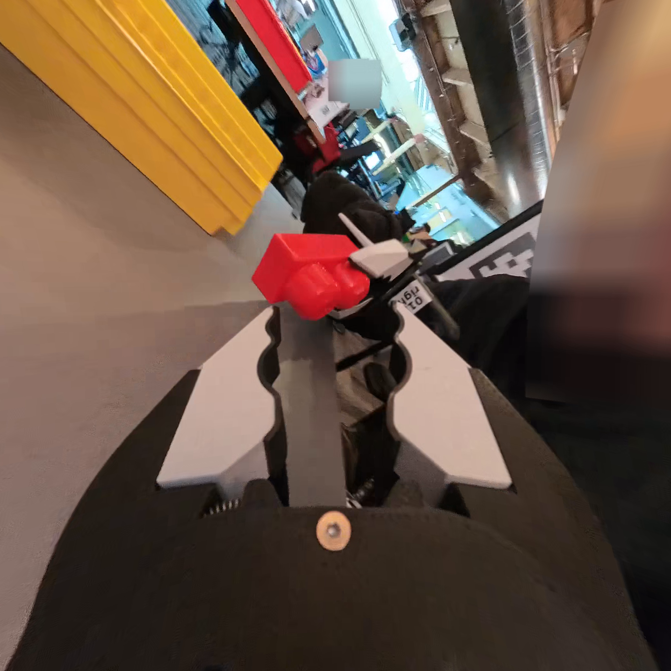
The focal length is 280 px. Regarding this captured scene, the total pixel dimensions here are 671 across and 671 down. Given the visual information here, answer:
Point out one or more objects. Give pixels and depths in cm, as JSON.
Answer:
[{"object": "red block", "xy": [308, 276], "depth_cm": 14.0}]

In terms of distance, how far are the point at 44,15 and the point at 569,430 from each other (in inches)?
25.36

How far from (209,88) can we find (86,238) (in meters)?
0.351

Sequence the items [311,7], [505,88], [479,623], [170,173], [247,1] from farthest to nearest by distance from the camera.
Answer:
1. [505,88]
2. [311,7]
3. [247,1]
4. [170,173]
5. [479,623]

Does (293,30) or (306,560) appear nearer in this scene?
(306,560)

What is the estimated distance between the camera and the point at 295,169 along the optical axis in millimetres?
2245

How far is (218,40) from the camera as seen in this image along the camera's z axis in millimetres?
3369

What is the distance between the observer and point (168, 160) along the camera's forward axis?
319mm

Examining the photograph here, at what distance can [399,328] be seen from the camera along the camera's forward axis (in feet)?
0.367

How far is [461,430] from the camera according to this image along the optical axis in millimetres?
71

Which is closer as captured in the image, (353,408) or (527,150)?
(353,408)

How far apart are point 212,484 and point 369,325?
383 mm

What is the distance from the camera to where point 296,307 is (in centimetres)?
14.6

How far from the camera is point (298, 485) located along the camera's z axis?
302mm

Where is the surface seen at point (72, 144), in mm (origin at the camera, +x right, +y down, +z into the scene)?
(-253, -184, 271)

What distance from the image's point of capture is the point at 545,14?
2749mm

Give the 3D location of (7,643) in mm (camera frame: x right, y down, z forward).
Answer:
(-142, 133, 122)

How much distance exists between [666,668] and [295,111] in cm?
193.1
